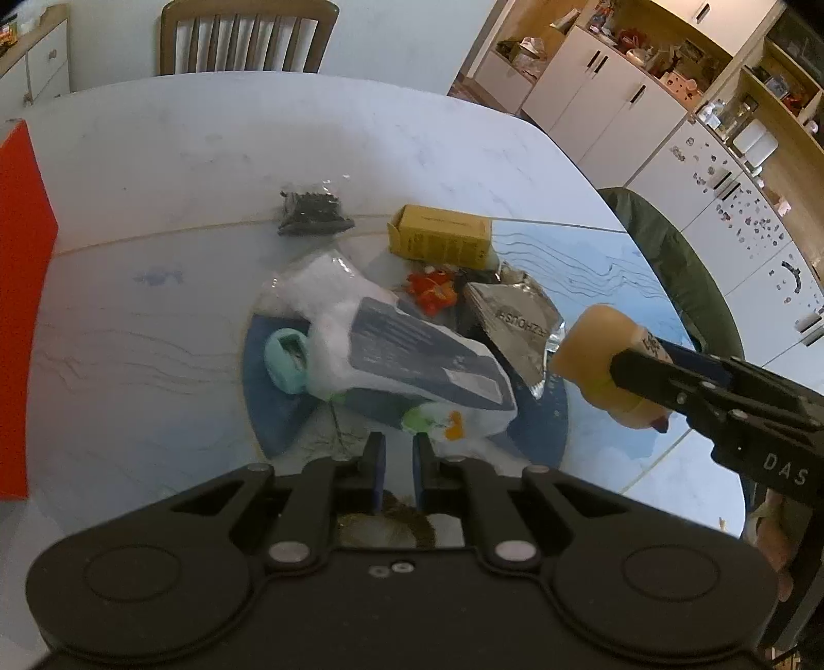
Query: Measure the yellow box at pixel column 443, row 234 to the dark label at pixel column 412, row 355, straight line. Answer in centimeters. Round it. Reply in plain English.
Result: The distance is about 12 centimetres.
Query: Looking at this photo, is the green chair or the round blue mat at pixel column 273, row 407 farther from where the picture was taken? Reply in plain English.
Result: I'd go with the green chair.
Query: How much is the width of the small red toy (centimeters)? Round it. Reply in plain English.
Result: Around 3 centimetres, I'd say.
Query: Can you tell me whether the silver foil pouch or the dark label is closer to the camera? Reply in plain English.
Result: The dark label.
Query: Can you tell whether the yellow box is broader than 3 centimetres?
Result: Yes.
